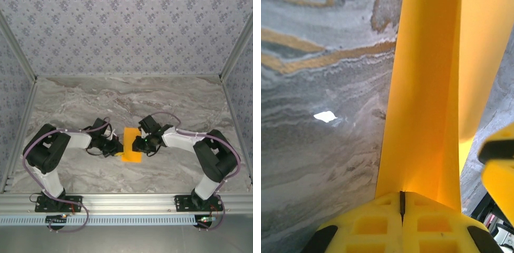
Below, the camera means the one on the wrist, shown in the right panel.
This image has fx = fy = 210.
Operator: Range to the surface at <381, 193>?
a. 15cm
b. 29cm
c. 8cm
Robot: c. 8cm
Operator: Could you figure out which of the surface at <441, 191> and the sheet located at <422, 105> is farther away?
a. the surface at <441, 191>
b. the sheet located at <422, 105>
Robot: a. the surface at <441, 191>
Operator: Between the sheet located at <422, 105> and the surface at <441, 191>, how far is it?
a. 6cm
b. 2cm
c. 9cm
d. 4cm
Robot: a. 6cm
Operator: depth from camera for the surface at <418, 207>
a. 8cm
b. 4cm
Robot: a. 8cm
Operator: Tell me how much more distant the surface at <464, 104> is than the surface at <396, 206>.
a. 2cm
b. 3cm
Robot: b. 3cm
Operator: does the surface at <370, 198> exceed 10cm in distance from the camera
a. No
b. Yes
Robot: a. No
